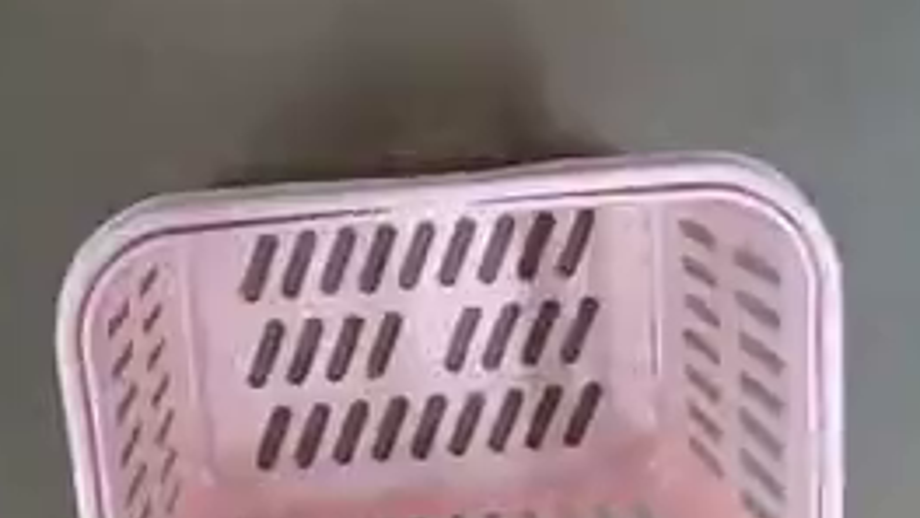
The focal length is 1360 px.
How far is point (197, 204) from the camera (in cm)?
46.1
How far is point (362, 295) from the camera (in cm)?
61.8
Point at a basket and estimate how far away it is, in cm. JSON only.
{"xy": [442, 442], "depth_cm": 63.0}
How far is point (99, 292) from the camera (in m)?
0.47
